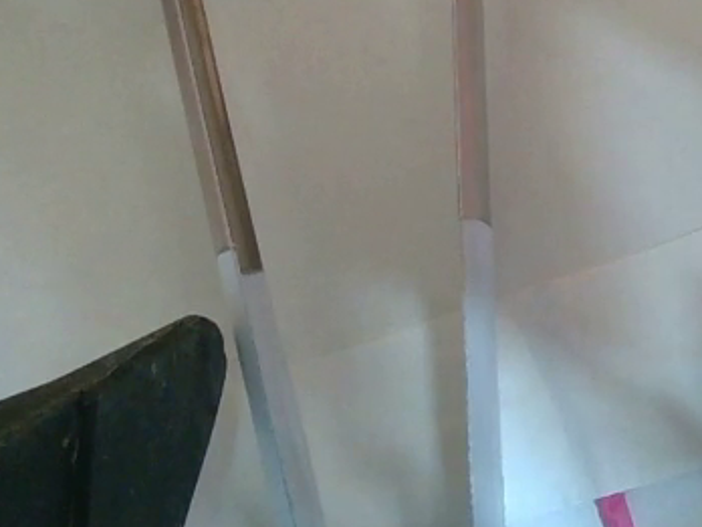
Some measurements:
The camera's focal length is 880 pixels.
- Compute the depth of the surface at (503, 503) in camera coordinates. In inches, please. Leave out the unit.
= 6.5
- If I'm looking through this camera, how far away is the surface at (442, 471)? In inches, please. Leave out the unit.
= 6.7
- Tell me the distance between the camera and the surface at (555, 118). In inches, please. Leave out the unit.
= 6.9
